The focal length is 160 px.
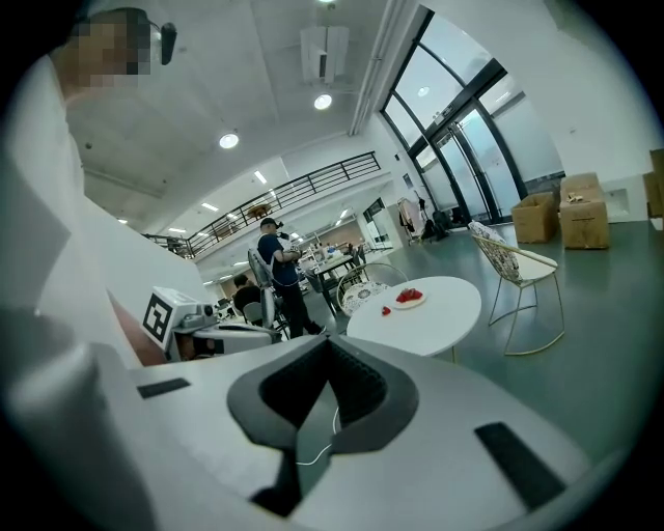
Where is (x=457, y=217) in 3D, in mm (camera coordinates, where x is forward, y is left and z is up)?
(3424, -3296, 1151)

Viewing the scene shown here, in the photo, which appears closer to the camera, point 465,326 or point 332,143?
point 465,326

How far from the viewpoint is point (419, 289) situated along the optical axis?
61.0 cm

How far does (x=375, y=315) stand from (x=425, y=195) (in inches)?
186.07

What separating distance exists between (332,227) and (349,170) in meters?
2.114

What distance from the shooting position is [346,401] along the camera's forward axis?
0.074 m

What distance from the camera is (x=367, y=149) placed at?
4968mm

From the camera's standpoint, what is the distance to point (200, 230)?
475.5 cm

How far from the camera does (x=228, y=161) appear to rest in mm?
3948

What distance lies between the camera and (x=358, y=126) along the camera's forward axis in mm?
4502

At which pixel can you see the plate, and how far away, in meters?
(409, 303), 0.546 meters

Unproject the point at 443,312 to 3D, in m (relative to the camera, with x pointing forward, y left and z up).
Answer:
(0.405, -0.338, -0.157)

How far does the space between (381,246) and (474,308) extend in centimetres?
569.7

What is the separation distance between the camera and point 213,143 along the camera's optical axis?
333.1 cm

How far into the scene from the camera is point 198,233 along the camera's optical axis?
474.4 cm

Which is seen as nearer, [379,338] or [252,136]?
[379,338]

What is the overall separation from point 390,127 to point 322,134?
2291mm

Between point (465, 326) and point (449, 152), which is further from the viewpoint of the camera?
point (449, 152)
